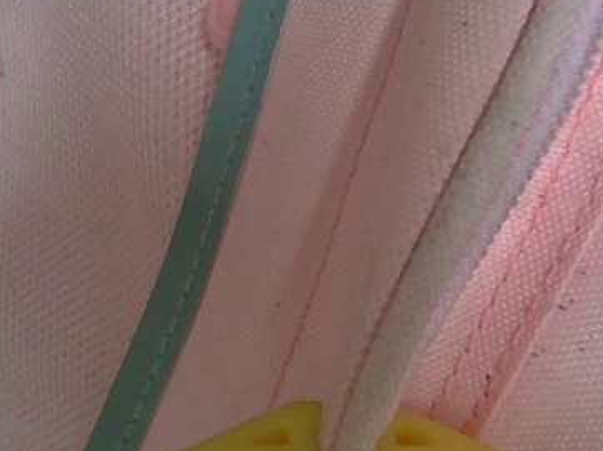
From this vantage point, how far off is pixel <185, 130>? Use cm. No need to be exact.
Close to 11cm.
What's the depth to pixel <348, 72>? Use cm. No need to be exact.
Pixel <348, 72> sits about 10cm away.
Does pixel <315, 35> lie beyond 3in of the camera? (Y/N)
Y
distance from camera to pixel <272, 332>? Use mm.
It's about 103mm away.
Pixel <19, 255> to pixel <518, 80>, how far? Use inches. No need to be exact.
It comes to 4in.
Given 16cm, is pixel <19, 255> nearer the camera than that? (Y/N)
Y
